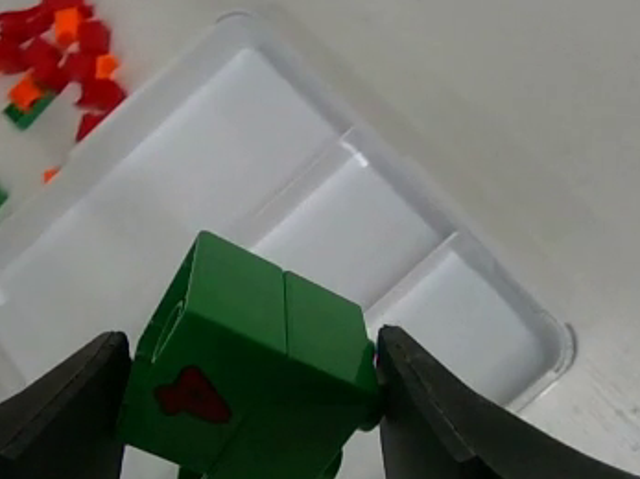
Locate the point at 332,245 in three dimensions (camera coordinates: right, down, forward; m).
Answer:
(0.007, 0.004, 0.416)

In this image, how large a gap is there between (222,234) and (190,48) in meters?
0.109

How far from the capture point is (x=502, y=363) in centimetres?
38.6

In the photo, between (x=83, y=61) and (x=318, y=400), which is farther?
(x=83, y=61)

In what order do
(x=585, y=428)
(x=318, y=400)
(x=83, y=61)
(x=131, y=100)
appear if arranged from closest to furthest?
1. (x=318, y=400)
2. (x=585, y=428)
3. (x=131, y=100)
4. (x=83, y=61)

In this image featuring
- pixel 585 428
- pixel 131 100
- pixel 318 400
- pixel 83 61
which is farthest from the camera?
pixel 83 61

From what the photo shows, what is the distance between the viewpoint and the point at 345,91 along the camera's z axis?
0.444 meters

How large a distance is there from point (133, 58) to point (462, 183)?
226 mm

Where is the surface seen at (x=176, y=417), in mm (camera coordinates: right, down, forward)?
(-25, 31, 127)

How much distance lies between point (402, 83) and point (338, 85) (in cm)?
3.9

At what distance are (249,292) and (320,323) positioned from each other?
15 mm

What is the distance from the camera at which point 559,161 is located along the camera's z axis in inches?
16.27

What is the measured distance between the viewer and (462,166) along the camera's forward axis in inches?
16.59

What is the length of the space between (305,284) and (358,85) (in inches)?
12.27

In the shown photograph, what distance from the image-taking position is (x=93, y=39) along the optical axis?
46.5 centimetres

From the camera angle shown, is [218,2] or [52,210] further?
[218,2]

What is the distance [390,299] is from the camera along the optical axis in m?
0.402

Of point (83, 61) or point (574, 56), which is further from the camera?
point (83, 61)

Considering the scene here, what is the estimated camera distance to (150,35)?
0.473m

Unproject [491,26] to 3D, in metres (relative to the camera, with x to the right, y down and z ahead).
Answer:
(0.100, -0.125, 0.436)

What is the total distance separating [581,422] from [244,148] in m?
0.242

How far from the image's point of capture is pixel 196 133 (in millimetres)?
447

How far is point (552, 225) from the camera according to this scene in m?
0.406
